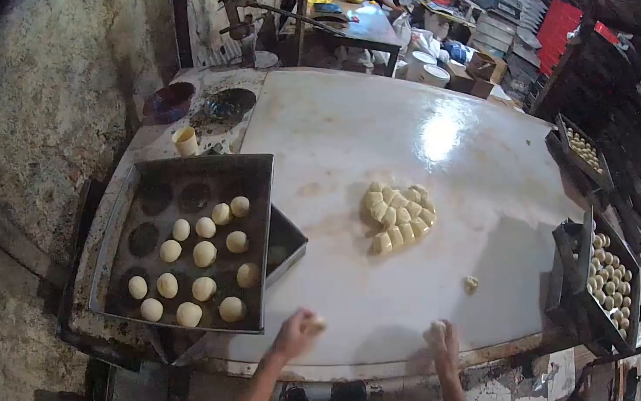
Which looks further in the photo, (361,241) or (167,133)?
(167,133)

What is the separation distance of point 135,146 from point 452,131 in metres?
1.254

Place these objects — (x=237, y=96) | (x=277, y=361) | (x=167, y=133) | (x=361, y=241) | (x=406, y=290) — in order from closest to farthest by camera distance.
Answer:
(x=277, y=361) → (x=406, y=290) → (x=361, y=241) → (x=167, y=133) → (x=237, y=96)

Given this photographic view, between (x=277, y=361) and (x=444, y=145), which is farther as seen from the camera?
(x=444, y=145)

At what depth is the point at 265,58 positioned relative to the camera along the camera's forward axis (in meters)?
1.338

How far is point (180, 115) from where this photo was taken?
0.927 m

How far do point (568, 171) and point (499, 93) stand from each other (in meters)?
3.332

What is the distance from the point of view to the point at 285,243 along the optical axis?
1.942 feet

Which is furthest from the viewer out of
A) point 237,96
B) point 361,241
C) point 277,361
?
point 237,96

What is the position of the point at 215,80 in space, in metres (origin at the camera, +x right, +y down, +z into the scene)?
(-0.484, -0.554, 1.066)

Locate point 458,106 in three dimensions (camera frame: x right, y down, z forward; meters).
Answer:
(0.646, -0.471, 1.102)

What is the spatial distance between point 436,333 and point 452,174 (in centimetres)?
57.8

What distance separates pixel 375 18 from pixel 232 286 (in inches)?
113.64

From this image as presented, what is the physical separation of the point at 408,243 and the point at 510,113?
1.130 meters

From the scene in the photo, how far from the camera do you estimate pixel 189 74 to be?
42.64 inches

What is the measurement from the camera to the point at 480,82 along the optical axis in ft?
7.944

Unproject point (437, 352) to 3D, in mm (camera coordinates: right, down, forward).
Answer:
(231, 303, 435)

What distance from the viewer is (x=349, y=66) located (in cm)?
230.5

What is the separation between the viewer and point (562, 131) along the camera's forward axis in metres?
0.941

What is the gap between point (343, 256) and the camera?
0.619m

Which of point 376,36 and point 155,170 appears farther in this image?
point 376,36

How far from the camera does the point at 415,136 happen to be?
92.7cm

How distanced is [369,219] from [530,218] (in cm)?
62.6
